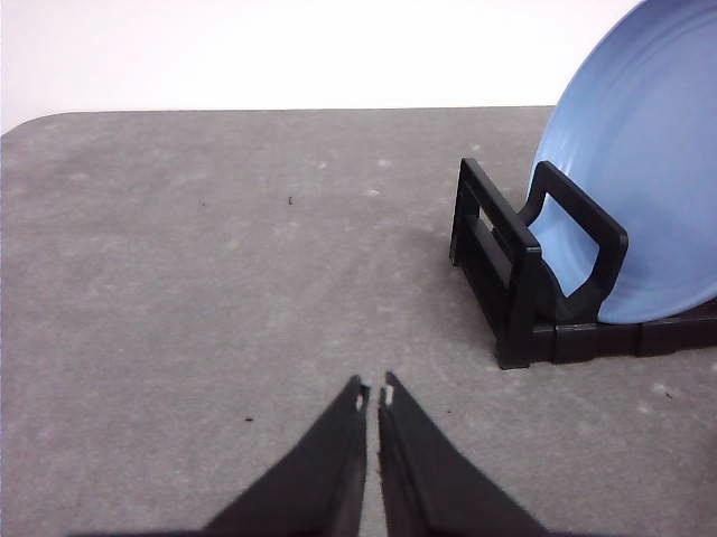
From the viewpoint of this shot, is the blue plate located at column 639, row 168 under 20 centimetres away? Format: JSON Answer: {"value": false}
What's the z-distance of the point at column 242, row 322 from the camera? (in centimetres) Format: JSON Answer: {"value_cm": 31.9}
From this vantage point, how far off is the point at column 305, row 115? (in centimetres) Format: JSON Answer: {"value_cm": 67.2}
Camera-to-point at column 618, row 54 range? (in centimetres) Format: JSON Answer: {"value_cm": 34.0}
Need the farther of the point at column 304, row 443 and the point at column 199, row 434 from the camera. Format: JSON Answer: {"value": "point at column 199, row 434"}
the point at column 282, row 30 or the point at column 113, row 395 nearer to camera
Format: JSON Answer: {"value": "point at column 113, row 395"}
